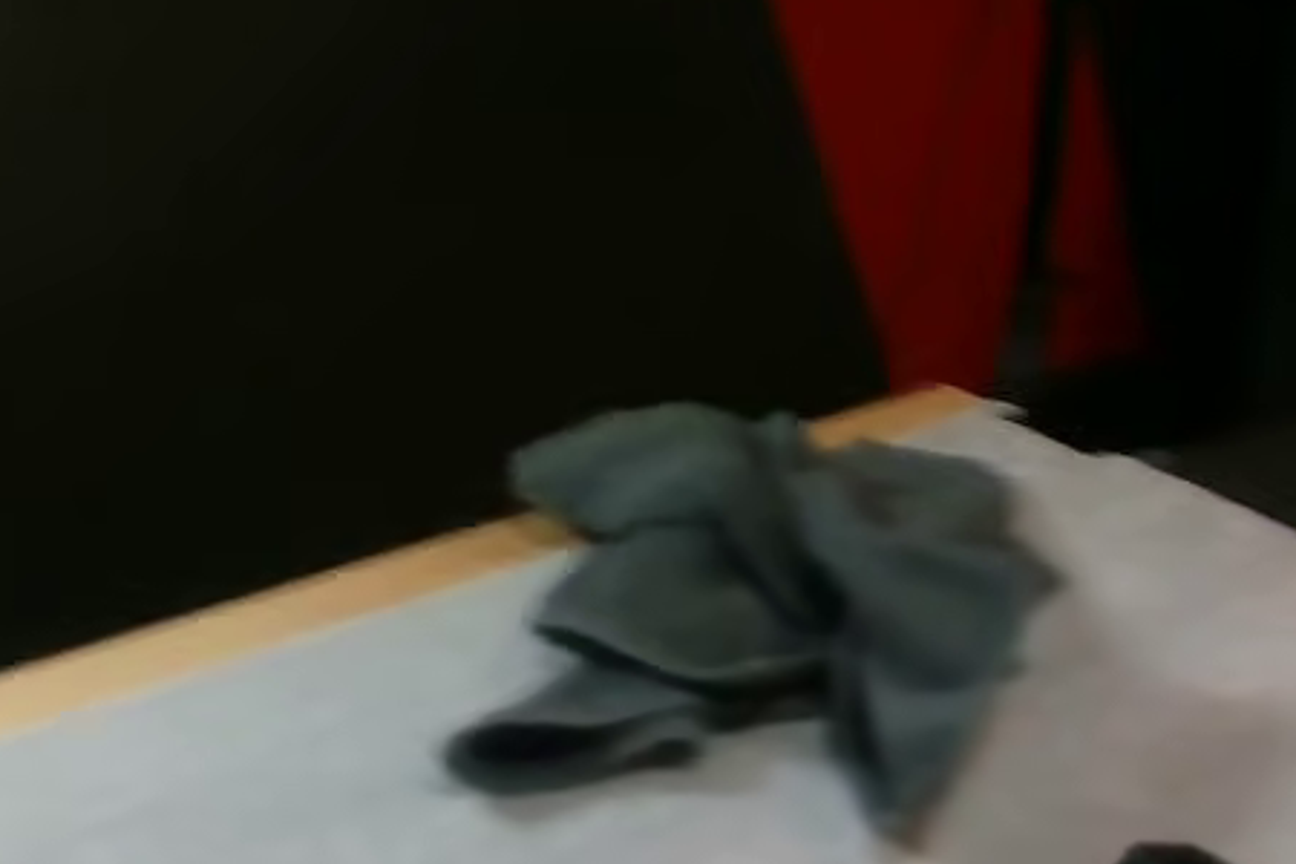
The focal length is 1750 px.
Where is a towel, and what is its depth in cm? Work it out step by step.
Location: (767, 577)
Endpoints: (552, 594), (1016, 647)
Span in pixels = √((1016 - 552)² + (647 - 594)²) = 467 px
Real span ≈ 20.5 cm
Depth = focal length · real span / span in pixels = 1750 · 20.5 / 467 = 76.8 cm
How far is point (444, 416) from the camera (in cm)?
146.4
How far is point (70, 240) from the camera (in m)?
1.255
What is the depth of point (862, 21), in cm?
160.0
